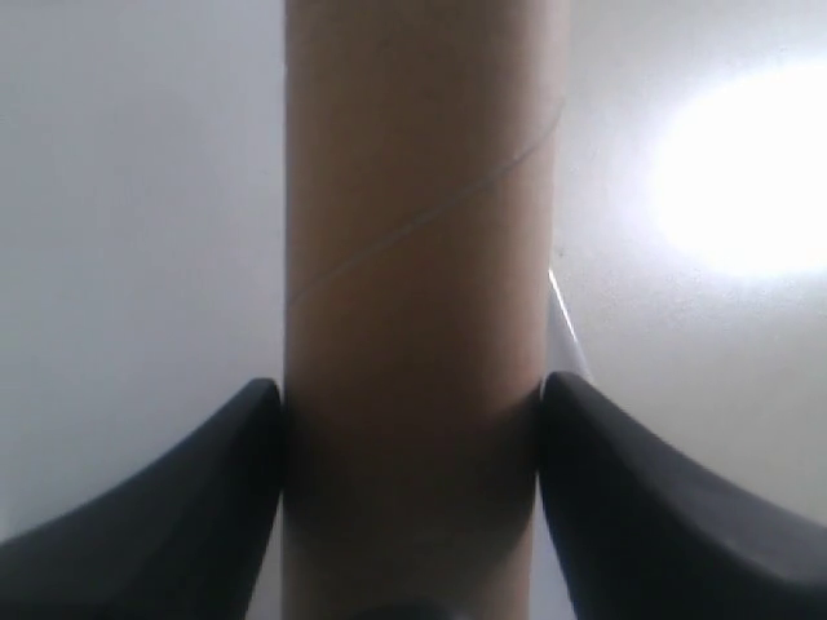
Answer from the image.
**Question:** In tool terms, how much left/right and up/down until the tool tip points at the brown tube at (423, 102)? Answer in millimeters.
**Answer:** 0 mm to the right / 64 mm up

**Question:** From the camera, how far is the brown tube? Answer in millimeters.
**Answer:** 92 mm

